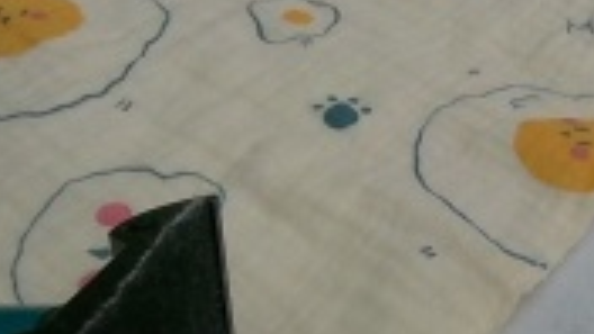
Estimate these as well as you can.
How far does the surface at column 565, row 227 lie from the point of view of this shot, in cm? Approx. 18.1 cm
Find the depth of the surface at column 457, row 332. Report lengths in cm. Approx. 16.3 cm
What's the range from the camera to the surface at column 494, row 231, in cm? Approx. 18.2 cm
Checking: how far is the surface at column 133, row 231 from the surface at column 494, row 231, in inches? Approx. 4.4 in
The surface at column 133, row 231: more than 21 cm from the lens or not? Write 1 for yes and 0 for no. 0
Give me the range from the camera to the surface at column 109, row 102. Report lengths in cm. Approx. 23.1 cm
